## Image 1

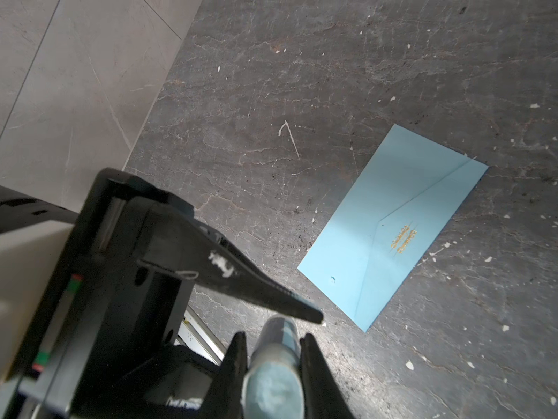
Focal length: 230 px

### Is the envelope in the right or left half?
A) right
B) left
A

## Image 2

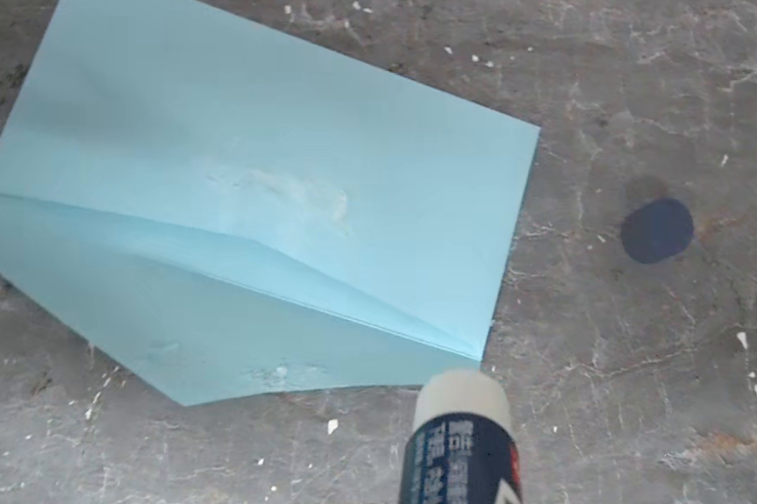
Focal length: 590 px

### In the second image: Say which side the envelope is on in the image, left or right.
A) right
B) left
B

